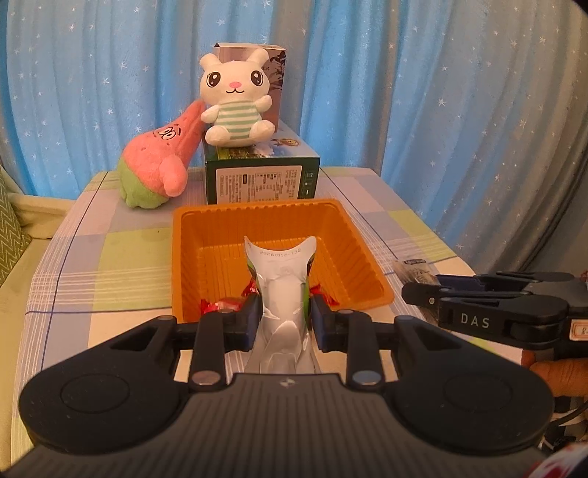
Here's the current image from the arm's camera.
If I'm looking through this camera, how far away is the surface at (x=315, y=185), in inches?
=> 20.5 in
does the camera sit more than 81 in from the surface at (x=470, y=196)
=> no
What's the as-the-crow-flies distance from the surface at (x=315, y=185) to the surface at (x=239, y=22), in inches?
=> 20.6 in
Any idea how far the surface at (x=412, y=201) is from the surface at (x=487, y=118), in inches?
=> 17.1 in
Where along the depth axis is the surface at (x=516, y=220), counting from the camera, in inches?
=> 33.5 in
